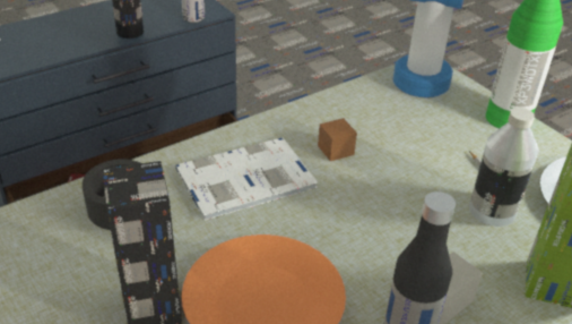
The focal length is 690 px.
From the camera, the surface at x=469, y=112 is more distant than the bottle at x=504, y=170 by 286 millimeters.
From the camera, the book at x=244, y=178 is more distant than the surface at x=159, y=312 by 233 millimeters.
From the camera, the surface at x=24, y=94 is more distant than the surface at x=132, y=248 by 1067 millimeters.
